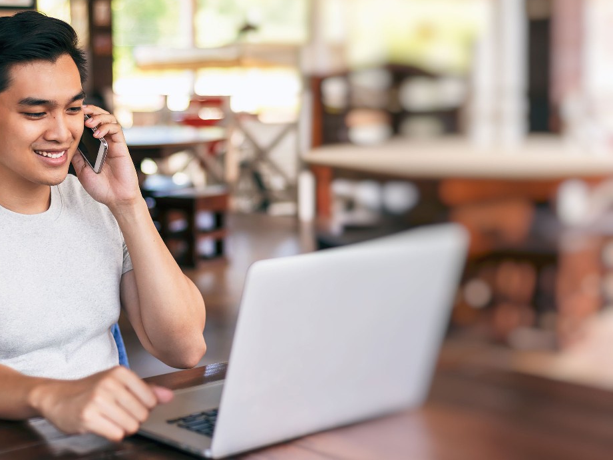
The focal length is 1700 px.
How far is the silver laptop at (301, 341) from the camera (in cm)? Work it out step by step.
Edges: (139, 432), (463, 228)
Actual span: about 42.1 cm
Span in pixels = sqrt((463 - 139)^2 + (432 - 228)^2) = 383 px
Distance from the camera = focal length * actual span / span in pixels = 1700 * 42.1 / 383 = 186.9 cm
